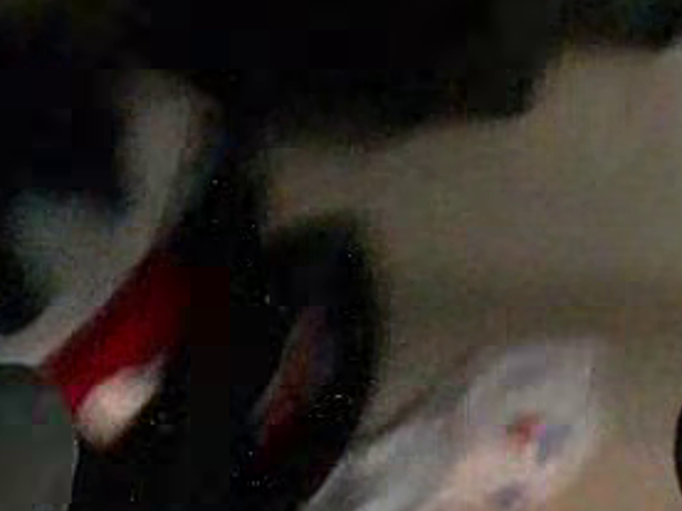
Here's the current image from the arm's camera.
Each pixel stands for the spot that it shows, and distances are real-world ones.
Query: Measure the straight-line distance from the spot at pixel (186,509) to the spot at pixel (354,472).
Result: Somewhere around 16.1 cm.
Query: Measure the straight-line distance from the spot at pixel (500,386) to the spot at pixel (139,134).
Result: Somewhere around 35.9 cm.
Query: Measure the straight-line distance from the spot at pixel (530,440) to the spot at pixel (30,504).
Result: Somewhere around 74.7 cm.
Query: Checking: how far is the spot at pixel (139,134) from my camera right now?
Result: I'd say 70.3 cm.
